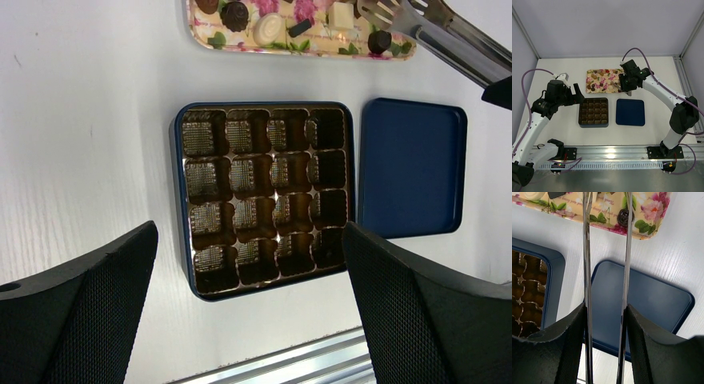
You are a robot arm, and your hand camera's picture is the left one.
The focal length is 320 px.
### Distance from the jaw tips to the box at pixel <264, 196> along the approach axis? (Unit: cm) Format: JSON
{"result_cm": 12.2}

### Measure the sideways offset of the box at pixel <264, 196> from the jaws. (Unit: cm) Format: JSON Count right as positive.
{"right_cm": 1.2}

